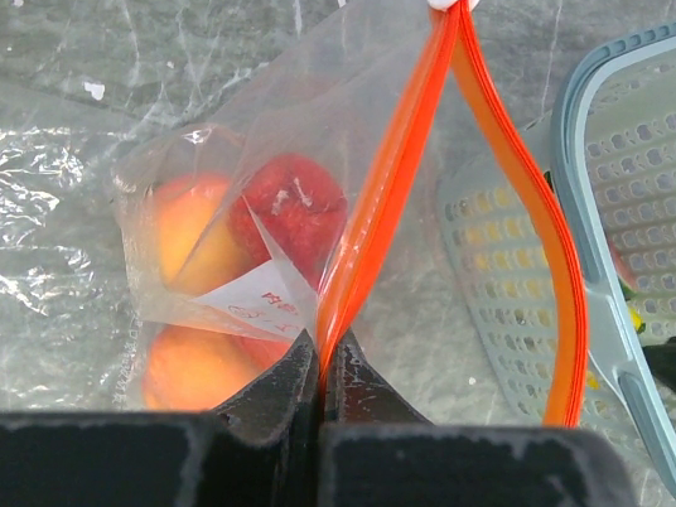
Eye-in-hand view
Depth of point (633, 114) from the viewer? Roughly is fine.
about 37 centimetres
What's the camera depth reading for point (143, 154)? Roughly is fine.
about 34 centimetres
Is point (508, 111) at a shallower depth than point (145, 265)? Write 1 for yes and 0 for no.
0
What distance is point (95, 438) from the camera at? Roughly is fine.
about 4 centimetres
